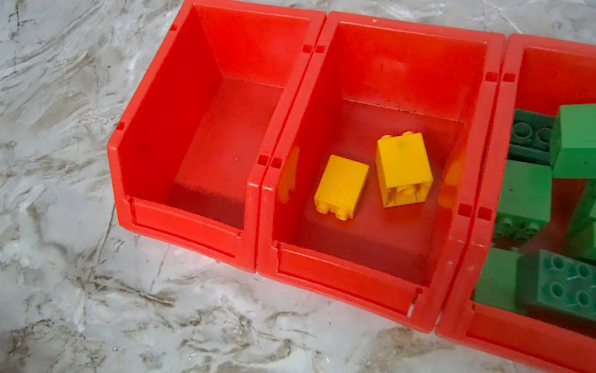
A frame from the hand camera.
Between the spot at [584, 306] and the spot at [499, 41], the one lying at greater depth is the spot at [499, 41].
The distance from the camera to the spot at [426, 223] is 0.30 m.
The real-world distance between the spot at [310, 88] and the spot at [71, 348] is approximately 0.26 m.
